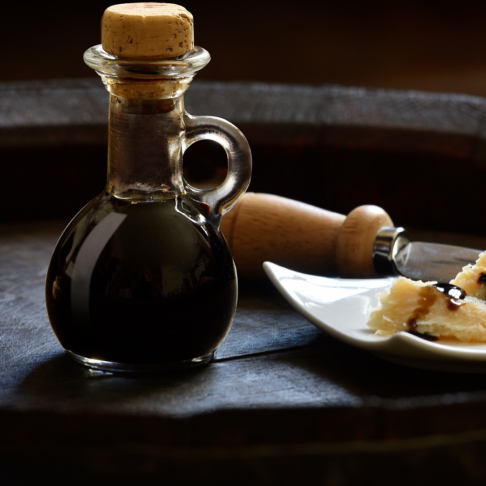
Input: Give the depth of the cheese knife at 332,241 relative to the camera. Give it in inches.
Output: 23.1 in.
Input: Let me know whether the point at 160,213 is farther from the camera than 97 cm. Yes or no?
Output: No
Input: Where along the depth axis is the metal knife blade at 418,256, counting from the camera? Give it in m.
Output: About 0.590 m.
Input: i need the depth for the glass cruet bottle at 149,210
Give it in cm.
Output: About 48.1 cm.
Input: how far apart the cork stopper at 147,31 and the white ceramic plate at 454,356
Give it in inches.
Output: Roughly 5.8 in.
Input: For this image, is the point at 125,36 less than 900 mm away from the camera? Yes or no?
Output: Yes
